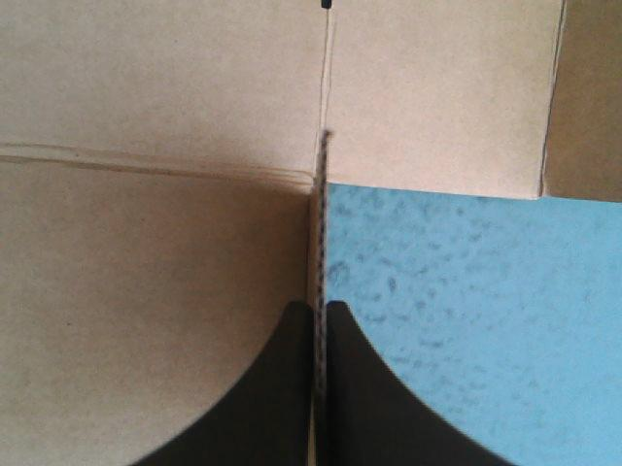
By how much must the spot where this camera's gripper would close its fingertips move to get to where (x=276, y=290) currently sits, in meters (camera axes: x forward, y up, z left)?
(0.053, 0.003, 0.014)

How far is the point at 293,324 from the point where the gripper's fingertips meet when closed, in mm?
21

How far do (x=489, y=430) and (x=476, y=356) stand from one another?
38 millimetres

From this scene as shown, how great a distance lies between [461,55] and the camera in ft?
0.626

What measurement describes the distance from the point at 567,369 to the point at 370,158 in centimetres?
14.8

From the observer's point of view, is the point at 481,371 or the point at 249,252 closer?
the point at 249,252

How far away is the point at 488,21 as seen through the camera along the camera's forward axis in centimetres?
19.3

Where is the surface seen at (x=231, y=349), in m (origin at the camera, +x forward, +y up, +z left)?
(0.172, -0.050, 0.028)

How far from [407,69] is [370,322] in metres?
0.100

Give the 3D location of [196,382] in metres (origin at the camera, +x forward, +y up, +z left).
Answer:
(0.169, -0.060, 0.040)

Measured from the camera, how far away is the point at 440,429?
2.70 inches

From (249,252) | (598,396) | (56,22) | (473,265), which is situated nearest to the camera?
(56,22)

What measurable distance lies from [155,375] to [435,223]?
4.72 inches

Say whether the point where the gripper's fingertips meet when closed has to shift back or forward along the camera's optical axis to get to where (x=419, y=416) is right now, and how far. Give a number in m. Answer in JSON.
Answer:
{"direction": "back", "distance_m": 0.050}

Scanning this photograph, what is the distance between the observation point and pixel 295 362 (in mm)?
89

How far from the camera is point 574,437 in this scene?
9.48 inches

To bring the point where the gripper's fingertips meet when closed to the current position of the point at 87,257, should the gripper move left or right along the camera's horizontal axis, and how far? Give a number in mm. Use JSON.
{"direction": "left", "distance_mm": 72}

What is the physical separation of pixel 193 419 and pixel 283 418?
114mm

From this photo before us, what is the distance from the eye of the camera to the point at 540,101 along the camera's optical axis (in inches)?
8.07

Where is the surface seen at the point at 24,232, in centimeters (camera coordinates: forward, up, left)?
(14.7, -0.7, 8.7)

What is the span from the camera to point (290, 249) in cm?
17.5

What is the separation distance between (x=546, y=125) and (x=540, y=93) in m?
0.014

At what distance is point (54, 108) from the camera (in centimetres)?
14.6

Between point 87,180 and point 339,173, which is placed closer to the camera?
point 87,180

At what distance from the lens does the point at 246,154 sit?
6.58 inches

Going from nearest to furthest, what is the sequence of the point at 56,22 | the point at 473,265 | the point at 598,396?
the point at 56,22 → the point at 473,265 → the point at 598,396
